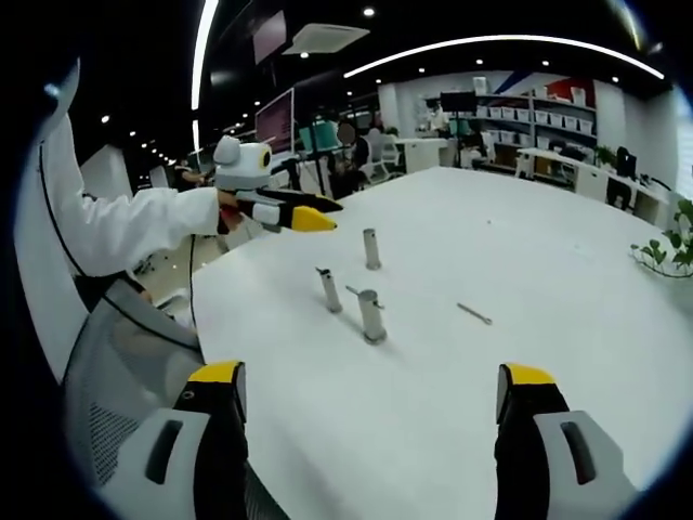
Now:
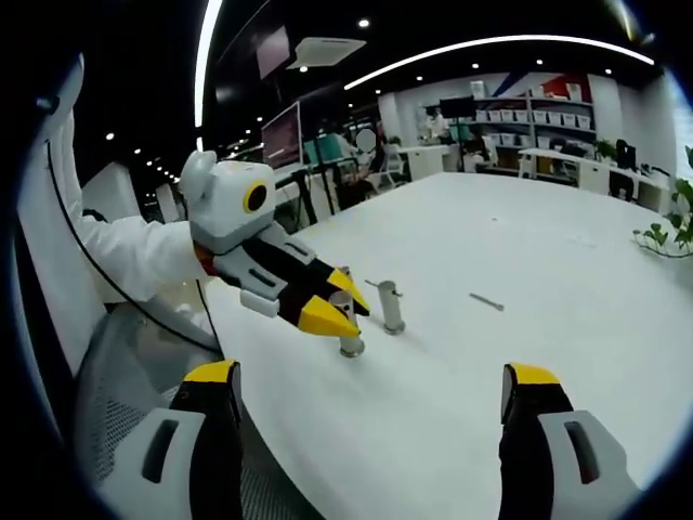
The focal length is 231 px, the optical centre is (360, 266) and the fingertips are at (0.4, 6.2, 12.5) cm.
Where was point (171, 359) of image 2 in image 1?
[152, 360]
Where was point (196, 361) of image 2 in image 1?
[177, 361]
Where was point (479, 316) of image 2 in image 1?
[464, 328]
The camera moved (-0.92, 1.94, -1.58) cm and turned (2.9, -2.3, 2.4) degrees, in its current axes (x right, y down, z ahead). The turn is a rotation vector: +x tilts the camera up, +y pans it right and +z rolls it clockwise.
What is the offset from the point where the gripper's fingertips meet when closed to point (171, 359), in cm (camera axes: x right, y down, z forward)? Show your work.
Same point in image 1: (152, 360)
Lens distortion: too large to triangulate
Depth: about 20.3 cm
Right of the camera: about -24.2 cm
Down from the camera: about 11.9 cm
Offset = (right, down, depth) - fingertips = (-24.2, 11.9, 20.3) - (0.4, 6.2, 12.5) = (-24.6, 5.7, 7.8) cm
Between the fingers? no
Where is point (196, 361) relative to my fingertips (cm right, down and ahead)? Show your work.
Same point in image 1: (177, 361)
Lens distortion: too large to triangulate
Depth: about 24.1 cm
Right of the camera: about -22.8 cm
Down from the camera: about 13.2 cm
Offset = (right, down, depth) - fingertips = (-22.8, 13.2, 24.1) - (0.4, 6.2, 12.5) = (-23.2, 7.0, 11.6) cm
Between the fingers? no
